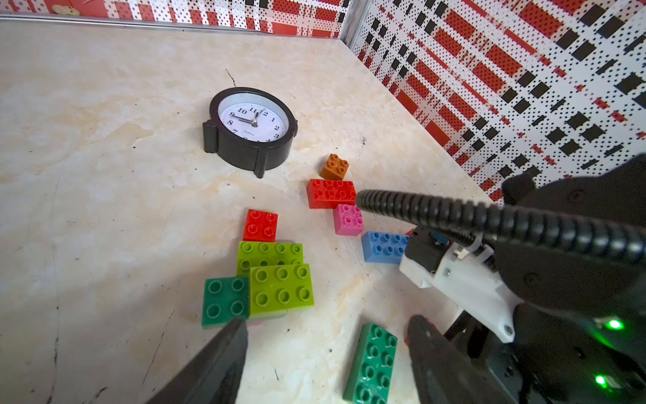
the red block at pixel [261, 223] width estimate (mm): 31
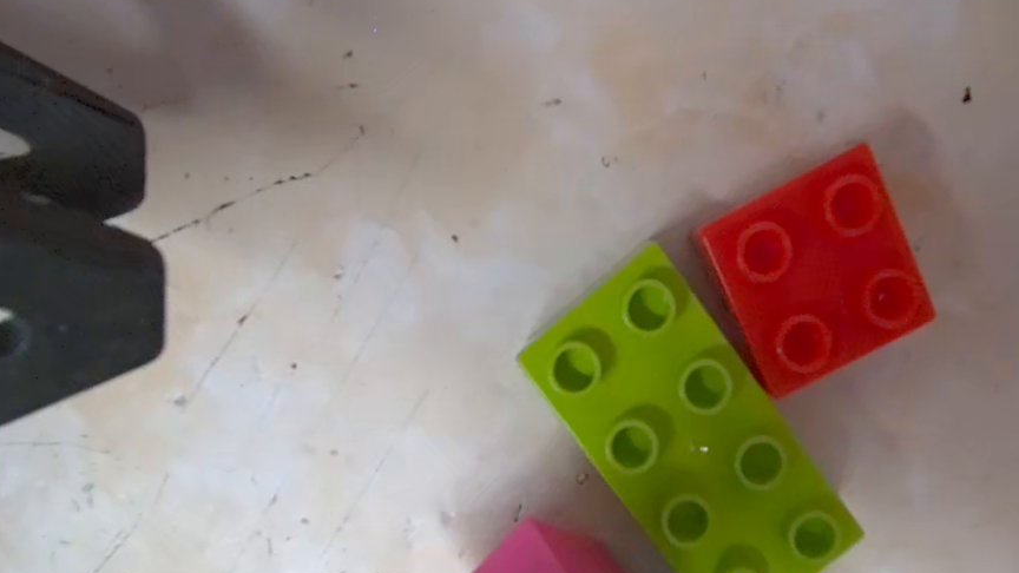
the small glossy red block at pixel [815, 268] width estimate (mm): 32
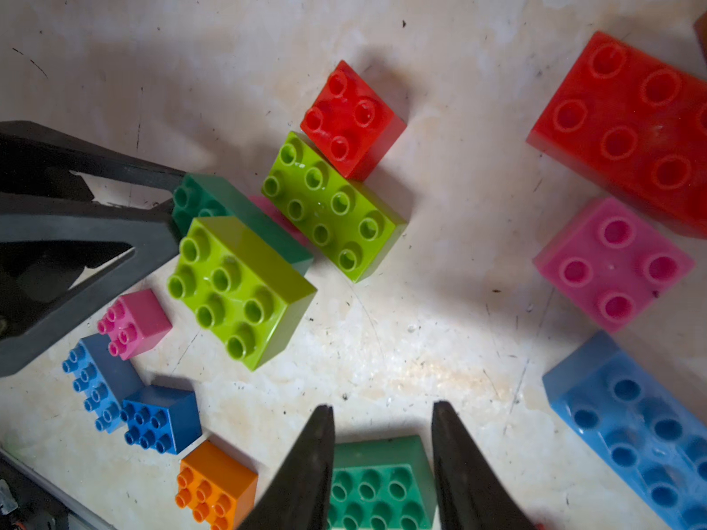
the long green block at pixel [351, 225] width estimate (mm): 31
